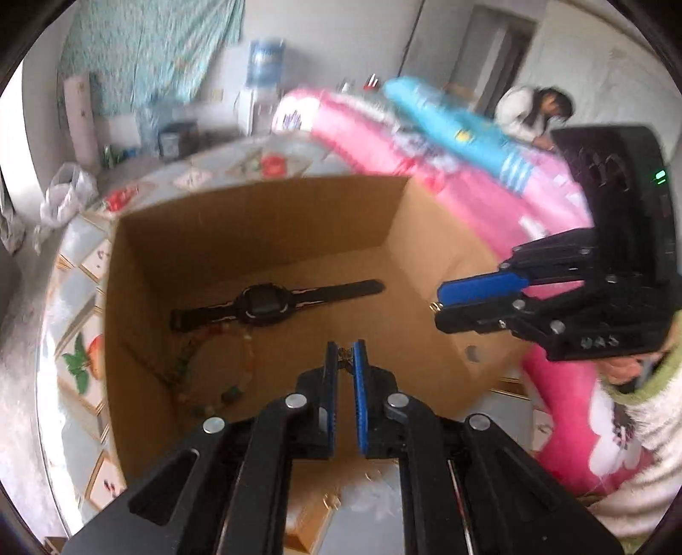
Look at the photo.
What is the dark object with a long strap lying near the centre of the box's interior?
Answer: It is a black wristwatch.
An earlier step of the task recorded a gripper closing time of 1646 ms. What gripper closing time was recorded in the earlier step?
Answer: 1646 ms
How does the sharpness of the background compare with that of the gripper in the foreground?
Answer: The background is blurrier.
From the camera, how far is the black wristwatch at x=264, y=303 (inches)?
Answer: 9.6
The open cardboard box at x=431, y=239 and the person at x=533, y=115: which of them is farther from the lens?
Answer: person
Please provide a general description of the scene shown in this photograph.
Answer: A black gripper reaches toward an open cardboard box containing a few personal accessories, while a second gripper is held by hand at the right. The box rests on a surface with a patterned tile-like covering. Behind it are bright pink and blue fabrics, a pale wall and assorted household items.
